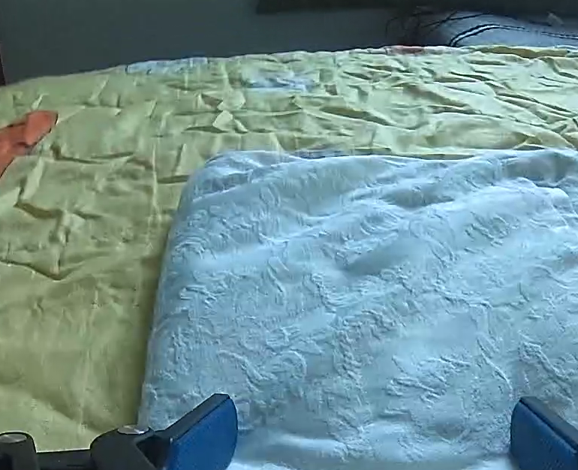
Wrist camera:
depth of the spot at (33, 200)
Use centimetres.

32.9 cm

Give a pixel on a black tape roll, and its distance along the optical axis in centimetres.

not in this picture

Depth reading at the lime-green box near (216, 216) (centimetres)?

lime-green box not found

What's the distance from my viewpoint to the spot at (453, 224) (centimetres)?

22.0 cm

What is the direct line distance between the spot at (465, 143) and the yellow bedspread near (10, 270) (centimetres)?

29.9 cm

